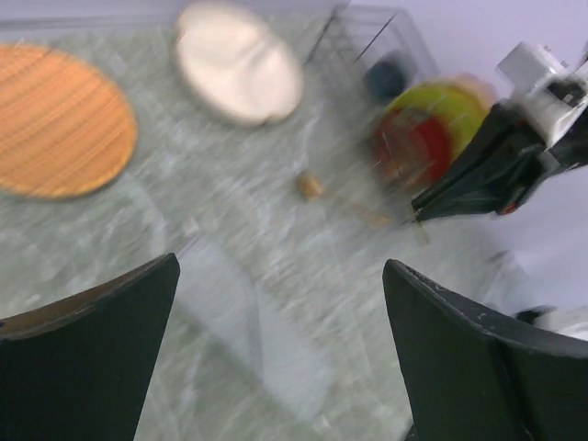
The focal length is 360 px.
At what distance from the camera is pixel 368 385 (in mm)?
522

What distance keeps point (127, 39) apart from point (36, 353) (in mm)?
530

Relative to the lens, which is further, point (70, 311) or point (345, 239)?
point (345, 239)

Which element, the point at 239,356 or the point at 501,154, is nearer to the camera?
the point at 501,154

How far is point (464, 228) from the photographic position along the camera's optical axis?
0.822 meters

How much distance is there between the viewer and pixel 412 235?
2.301ft

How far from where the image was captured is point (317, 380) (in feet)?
1.568

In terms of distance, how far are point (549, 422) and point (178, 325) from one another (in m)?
0.394

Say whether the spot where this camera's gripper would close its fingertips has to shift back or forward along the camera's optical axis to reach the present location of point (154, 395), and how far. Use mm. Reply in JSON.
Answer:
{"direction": "forward", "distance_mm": 217}

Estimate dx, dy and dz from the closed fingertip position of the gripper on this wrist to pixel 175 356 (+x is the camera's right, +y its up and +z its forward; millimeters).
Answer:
(-121, -127, 241)

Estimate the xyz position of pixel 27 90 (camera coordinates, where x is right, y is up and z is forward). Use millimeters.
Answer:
(-284, 142, 381)

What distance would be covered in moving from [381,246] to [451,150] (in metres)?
0.206

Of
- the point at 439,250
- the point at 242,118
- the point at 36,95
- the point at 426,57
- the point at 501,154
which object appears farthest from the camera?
the point at 426,57

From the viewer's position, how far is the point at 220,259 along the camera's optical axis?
1.496ft

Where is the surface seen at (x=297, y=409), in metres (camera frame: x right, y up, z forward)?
(0.006, -0.234, 0.448)

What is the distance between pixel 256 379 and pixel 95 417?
1.216ft

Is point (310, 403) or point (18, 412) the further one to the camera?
point (310, 403)

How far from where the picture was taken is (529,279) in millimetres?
866

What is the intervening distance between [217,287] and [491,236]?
0.726 meters

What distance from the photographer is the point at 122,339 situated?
103 millimetres

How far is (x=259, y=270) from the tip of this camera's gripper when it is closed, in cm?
34.0

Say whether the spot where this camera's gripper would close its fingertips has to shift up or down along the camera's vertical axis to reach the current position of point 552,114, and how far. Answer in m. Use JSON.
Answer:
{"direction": "up", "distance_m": 0.101}

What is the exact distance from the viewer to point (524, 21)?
658 mm

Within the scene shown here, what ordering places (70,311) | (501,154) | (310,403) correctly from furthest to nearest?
(310,403), (501,154), (70,311)

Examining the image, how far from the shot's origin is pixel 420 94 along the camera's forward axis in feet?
2.078

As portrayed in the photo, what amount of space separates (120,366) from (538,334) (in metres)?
0.106

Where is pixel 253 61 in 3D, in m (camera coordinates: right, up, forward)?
(-0.063, 0.257, 0.570)
